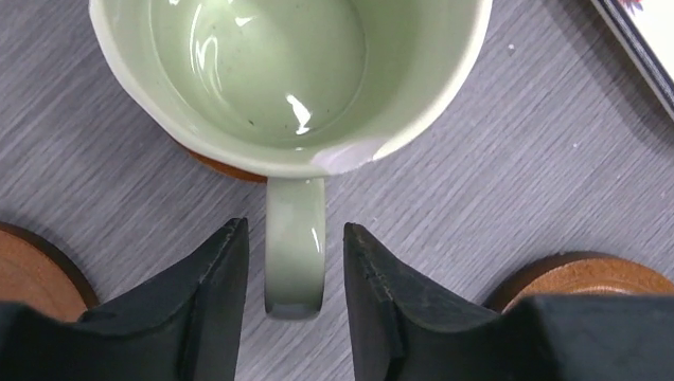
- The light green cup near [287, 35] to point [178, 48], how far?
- About 4.6cm, straight-line.
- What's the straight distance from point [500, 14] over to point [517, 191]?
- Just about 7.8cm.
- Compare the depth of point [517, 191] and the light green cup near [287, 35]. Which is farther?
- I'd go with point [517, 191].
